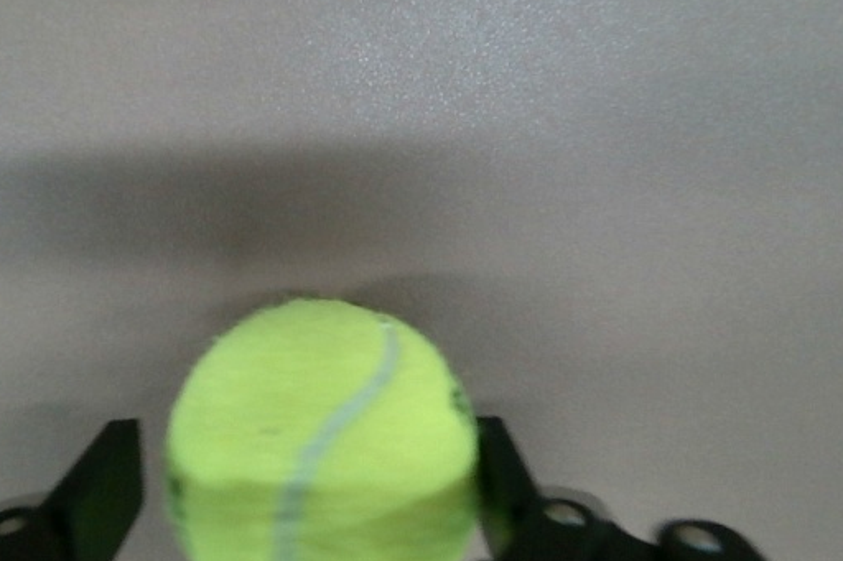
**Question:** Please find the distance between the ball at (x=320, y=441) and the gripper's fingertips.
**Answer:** Around 5.4cm.

